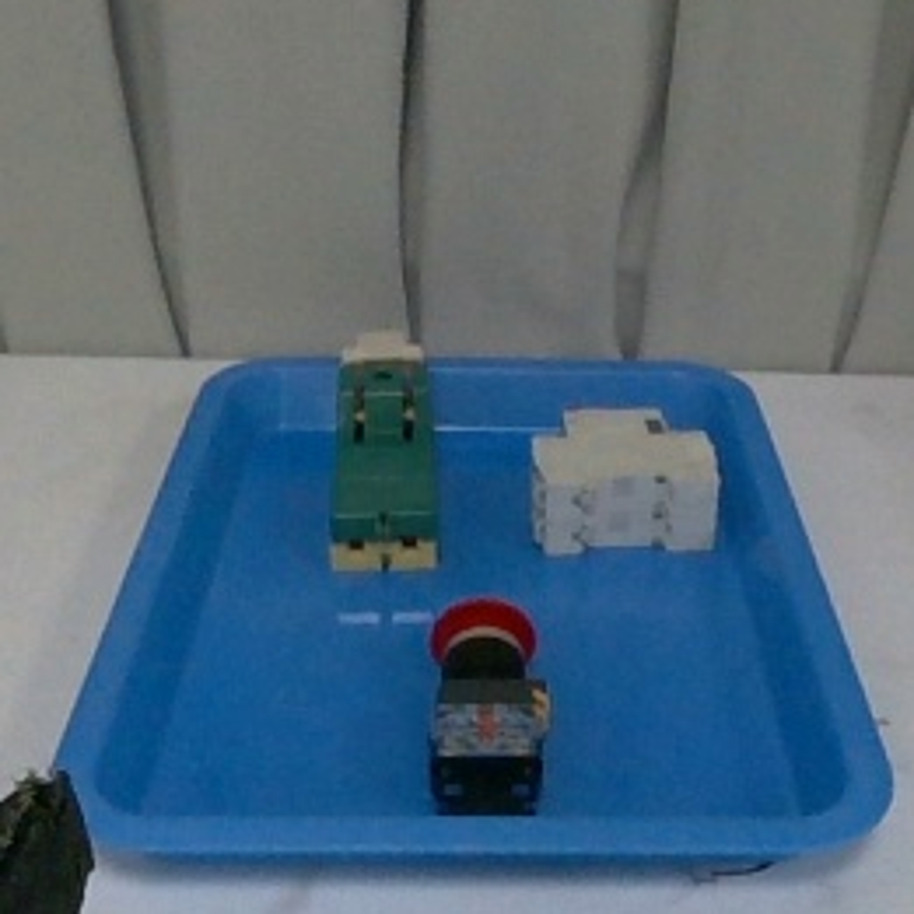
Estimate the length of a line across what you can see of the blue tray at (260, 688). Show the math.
True size ≈ 26.4 cm
Edge pixels: (115, 608), (832, 614)
Size in the image = √((832 - 115)² + (614 - 608)²) = 717 px
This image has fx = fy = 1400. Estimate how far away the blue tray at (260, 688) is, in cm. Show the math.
Distance = focal length × true size / size in the image = 1400 × 26.4 / 717 = 51.5 cm
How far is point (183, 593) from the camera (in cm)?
54.7
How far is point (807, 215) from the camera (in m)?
0.685
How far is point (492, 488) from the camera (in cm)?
64.9
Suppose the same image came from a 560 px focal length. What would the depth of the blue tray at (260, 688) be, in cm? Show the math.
Distance = focal length × true size / size in the image = 560 × 26.4 / 717 = 20.6 cm
